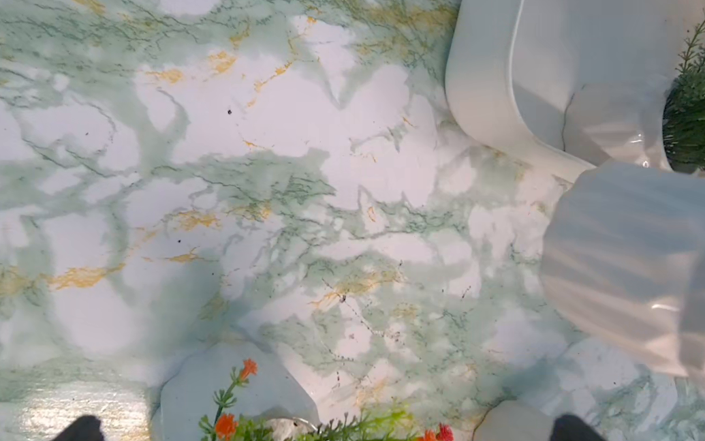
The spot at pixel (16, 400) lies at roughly 240mm from the camera.
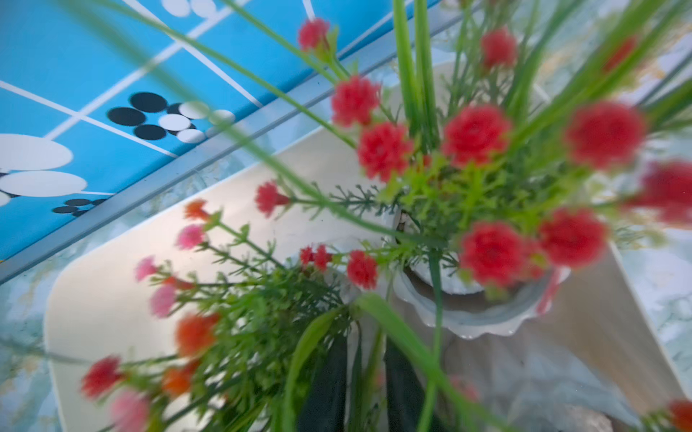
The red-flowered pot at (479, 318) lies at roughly 113mm from the camera.
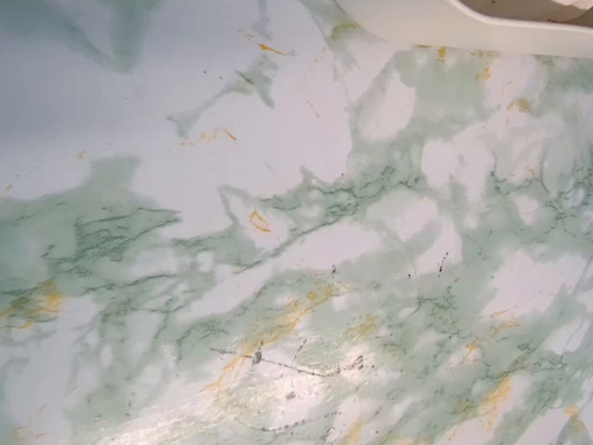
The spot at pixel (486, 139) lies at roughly 270mm from the camera.
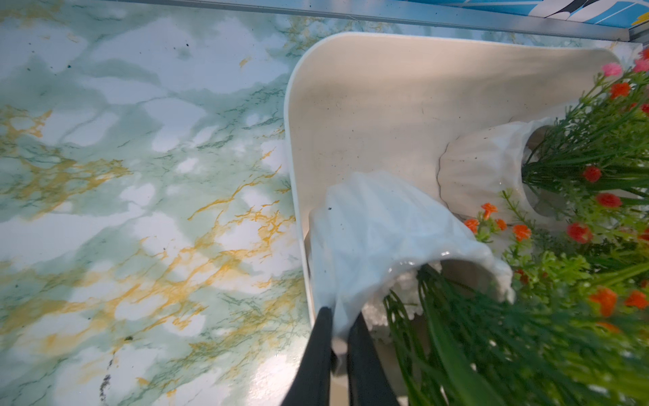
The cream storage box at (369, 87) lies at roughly 208mm from the camera.
